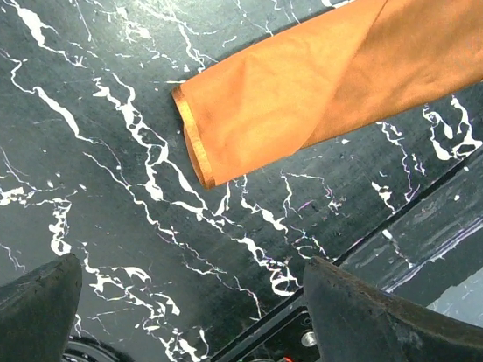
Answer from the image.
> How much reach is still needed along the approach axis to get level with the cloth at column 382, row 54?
Roughly 20.6 centimeters.
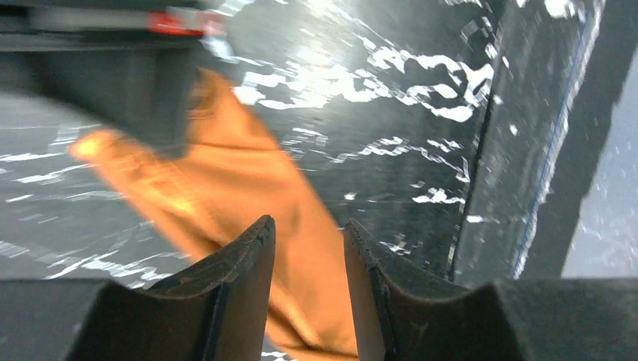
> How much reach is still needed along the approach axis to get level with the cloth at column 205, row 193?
Roughly 4.1 centimeters.
